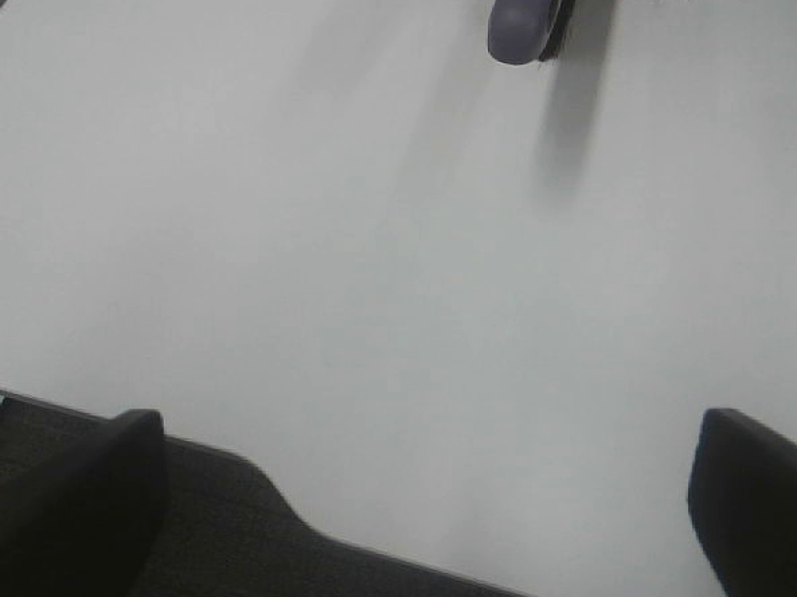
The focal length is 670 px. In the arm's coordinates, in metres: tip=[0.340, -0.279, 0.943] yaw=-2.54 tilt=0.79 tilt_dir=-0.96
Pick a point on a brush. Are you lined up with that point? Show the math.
Brush: pixel (532, 12)
Where the gripper would land, going straight down: (422, 538)
Offset right in the picture ≈ 0.047 m
Offset up in the picture ≈ 0.207 m
Picture right, in the arm's axes = (cos(yaw), sin(yaw)) = (cos(-2.54), sin(-2.54)) = (-0.824, -0.566)
Picture up, in the arm's axes = (-sin(yaw), cos(yaw)) = (0.566, -0.824)
Move = offset right × picture right + offset up × picture up = 0.047 × (-0.824, -0.566) + 0.207 × (0.566, -0.824) = (0.078, -0.197) m
New position = tip + move = (0.340, -0.279) + (0.078, -0.197) = (0.418, -0.476) m
Length of the move = √(0.078² + (-0.197)²) = 0.212 m
Lined up (within 0.02 m)? 0.212 ≥ 0.02, so no
